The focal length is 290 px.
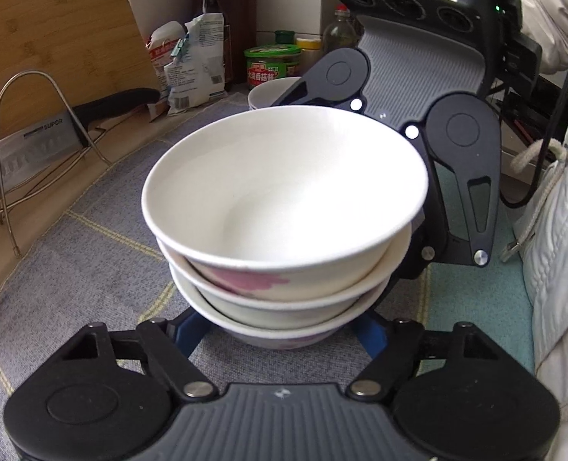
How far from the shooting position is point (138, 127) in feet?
1.174

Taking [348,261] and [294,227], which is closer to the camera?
[348,261]

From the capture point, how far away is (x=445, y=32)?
0.299ft

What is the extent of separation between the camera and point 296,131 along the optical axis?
144mm

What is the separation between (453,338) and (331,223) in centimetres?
8.1

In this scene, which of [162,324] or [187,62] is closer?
[162,324]

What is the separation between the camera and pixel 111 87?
258mm

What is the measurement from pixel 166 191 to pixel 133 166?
20.5cm

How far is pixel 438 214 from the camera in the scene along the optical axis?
0.121 m

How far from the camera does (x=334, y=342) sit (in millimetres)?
145

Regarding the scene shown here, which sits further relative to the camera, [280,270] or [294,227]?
[294,227]

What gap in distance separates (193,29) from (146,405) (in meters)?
0.454

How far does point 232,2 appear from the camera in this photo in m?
0.391

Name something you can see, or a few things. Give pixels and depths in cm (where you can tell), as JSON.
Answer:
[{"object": "wooden board", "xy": [56, 39]}, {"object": "grey checked cloth", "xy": [75, 272], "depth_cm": 16.9}, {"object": "wire rack", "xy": [25, 142]}]

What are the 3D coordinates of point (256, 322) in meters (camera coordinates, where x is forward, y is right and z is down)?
(0.093, -0.009, 0.031)

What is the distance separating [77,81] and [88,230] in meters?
0.172

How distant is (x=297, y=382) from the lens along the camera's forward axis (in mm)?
128

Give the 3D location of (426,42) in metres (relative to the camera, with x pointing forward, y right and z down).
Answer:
(0.111, 0.074, -0.098)
